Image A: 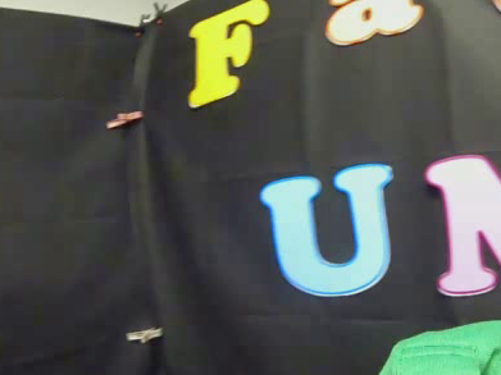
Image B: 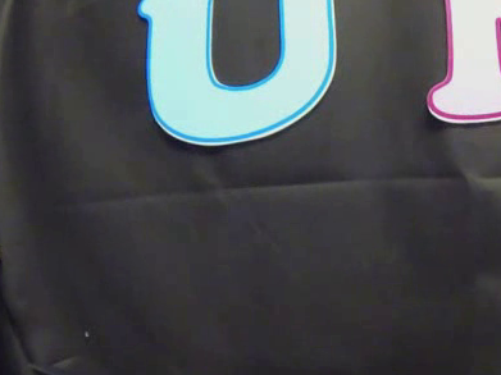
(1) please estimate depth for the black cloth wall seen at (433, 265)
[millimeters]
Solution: 454 mm
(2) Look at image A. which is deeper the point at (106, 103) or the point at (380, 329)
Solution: the point at (106, 103)
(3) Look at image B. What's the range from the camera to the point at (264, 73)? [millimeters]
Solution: 522 mm
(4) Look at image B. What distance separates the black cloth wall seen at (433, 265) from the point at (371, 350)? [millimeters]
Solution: 162 mm
